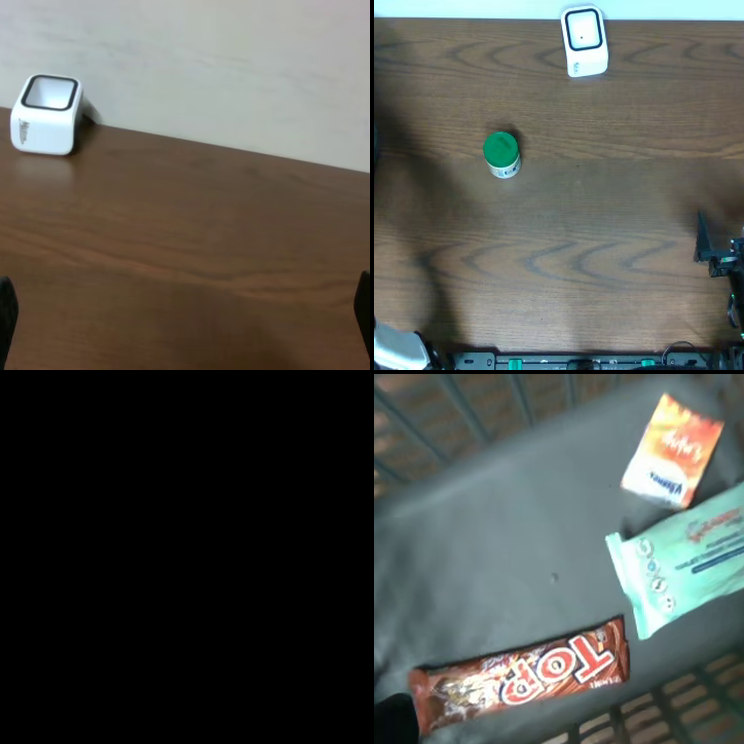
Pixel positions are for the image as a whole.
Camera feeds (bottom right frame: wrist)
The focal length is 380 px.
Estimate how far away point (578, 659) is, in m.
0.290
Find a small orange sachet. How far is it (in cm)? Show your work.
Position in the image: (673, 450)
Edge pixels: (652, 498), (692, 411)
Size in pixels = √((692 - 652)² + (498 - 411)²) = 96 px
Physical size ≈ 7.2 cm
Depth = focal length · physical size / size in pixels = 380 · 7.2 / 96 = 28.5 cm
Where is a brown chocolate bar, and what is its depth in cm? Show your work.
Position in the image: (520, 689)
Edge pixels: (416, 702), (628, 647)
Size in pixels = √((628 - 416)² + (702 - 647)²) = 219 px
Physical size ≈ 17.0 cm
Depth = focal length · physical size / size in pixels = 380 · 17.0 / 219 = 29.5 cm
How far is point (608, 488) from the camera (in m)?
0.306
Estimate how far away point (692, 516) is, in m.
0.282
